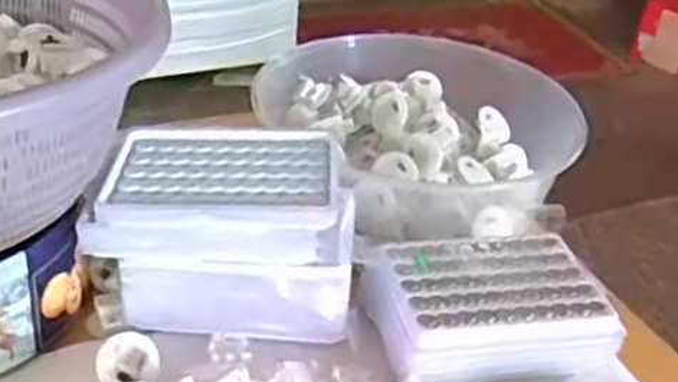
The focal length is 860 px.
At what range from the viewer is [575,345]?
0.489 metres

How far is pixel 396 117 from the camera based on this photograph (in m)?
0.656

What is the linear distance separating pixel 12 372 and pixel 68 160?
0.417ft

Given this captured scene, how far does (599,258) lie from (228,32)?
1110mm

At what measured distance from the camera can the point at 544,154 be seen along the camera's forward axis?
2.180ft

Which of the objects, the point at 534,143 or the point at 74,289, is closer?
the point at 74,289

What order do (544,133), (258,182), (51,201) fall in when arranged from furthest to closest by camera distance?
(544,133) → (258,182) → (51,201)

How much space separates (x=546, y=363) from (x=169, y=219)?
22.4 centimetres

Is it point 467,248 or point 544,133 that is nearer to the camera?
point 467,248

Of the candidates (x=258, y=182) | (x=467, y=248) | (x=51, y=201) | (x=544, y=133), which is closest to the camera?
(x=51, y=201)

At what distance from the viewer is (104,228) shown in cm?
45.5

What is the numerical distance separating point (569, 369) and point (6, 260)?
31.2 centimetres

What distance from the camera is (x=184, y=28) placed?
2276 millimetres

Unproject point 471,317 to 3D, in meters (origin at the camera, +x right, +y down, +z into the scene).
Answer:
(0.074, 0.071, 0.480)

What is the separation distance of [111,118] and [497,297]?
237 millimetres

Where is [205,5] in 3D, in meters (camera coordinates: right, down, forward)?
(-0.354, -0.490, 2.261)

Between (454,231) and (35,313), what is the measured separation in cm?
28.0

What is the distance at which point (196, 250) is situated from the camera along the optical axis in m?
0.466

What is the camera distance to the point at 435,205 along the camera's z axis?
0.592m

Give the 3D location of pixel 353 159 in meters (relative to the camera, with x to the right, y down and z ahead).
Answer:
(0.011, -0.024, 0.643)

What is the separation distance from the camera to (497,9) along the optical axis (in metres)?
2.874

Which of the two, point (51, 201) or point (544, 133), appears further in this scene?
point (544, 133)

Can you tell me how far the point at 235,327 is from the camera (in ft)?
1.622
